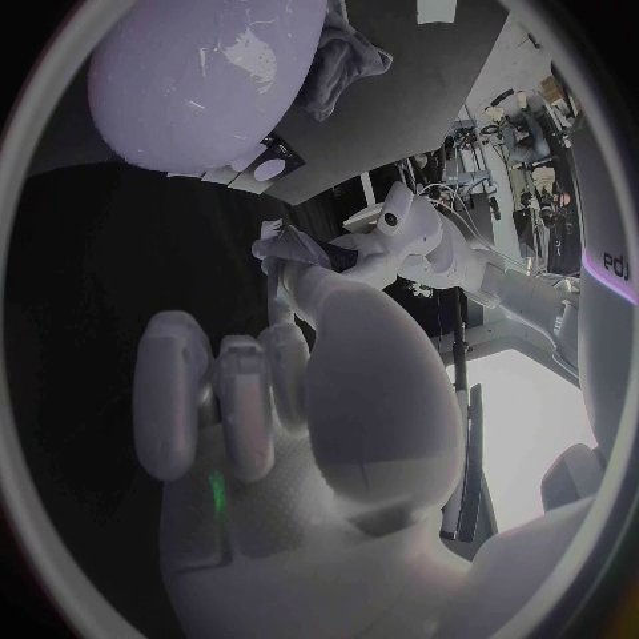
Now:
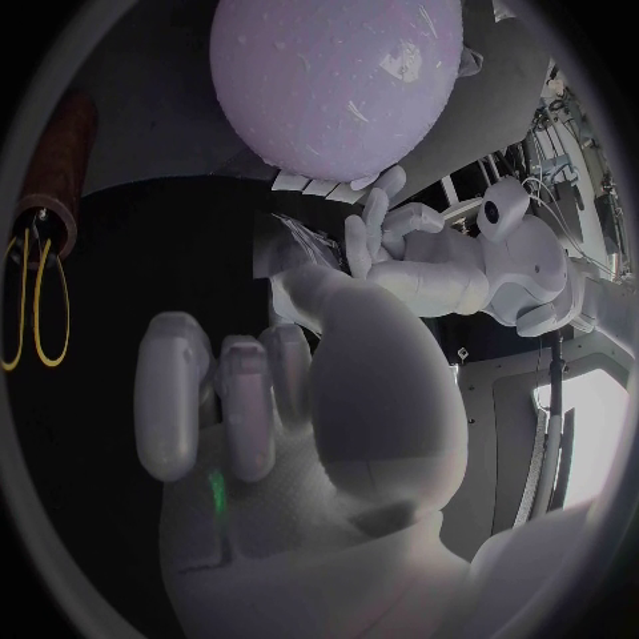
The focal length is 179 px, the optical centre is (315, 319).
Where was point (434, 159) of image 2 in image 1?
[342, 157]
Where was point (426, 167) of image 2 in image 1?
[334, 165]
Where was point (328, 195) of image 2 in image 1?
[230, 183]
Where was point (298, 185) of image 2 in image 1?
[196, 174]
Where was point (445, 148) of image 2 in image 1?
[353, 148]
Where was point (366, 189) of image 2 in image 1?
[272, 181]
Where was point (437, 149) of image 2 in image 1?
[345, 148]
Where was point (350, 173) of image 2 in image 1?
[192, 167]
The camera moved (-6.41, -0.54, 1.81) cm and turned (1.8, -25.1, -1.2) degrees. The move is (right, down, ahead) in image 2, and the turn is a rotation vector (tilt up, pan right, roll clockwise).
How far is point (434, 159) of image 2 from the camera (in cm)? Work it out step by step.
In image 1: (342, 157)
Lens distortion: too large to triangulate
Depth ≈ 36.2 cm
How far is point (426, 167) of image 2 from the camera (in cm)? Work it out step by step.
In image 1: (334, 165)
Lens distortion: too large to triangulate
Depth ≈ 39.9 cm
